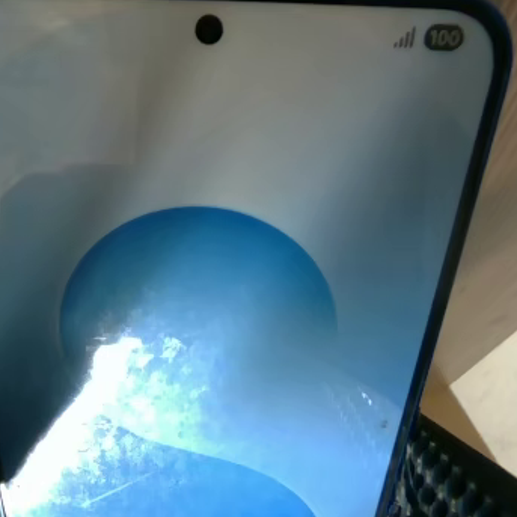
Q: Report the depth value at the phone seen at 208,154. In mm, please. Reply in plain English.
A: Maybe 69 mm.
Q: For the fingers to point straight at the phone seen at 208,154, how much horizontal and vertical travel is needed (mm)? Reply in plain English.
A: It needs 3 mm to the right and 56 mm up.
